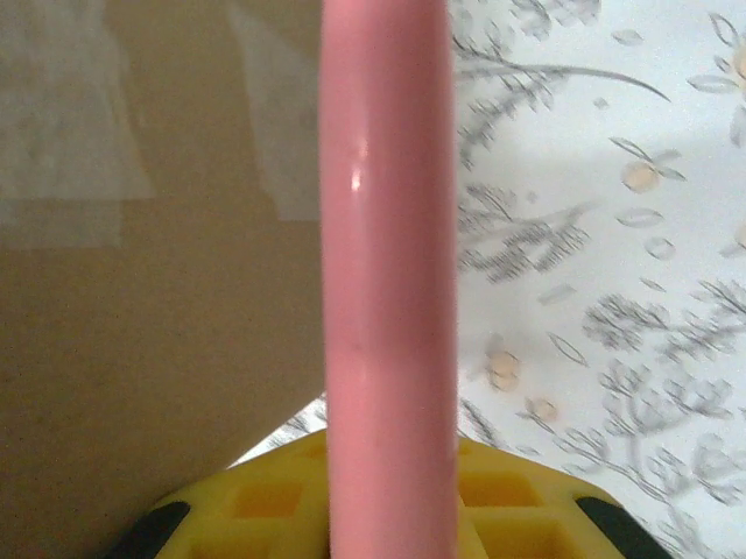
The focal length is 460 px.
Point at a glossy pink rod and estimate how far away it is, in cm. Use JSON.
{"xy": [387, 84], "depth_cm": 4.5}
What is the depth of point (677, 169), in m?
0.14
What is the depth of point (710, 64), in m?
0.13
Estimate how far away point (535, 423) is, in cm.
15.6
